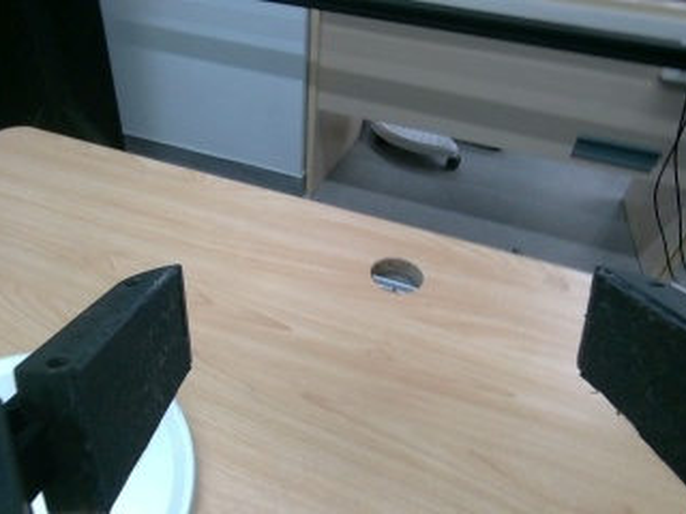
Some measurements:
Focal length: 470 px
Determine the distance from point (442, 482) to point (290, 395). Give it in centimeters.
11.4 cm

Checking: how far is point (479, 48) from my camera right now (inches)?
49.0 in

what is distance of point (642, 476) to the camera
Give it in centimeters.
29.7 cm

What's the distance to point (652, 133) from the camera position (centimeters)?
122.2 cm

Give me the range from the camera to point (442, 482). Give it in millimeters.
284 mm

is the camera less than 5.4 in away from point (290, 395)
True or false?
False

